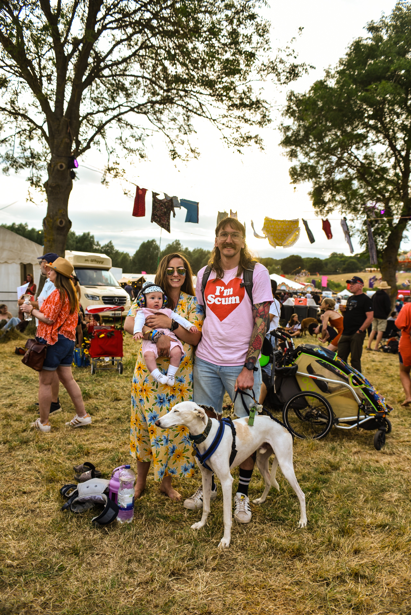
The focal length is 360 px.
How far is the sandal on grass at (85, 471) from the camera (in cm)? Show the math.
Endpoints: (74, 475), (101, 475)
Real size: about 25.4 cm
Size in the image = 101 - 74 = 27 px
Distance from the camera = focal length * real size / size in the image = 360 * 25.4 / 27 = 338.7 cm
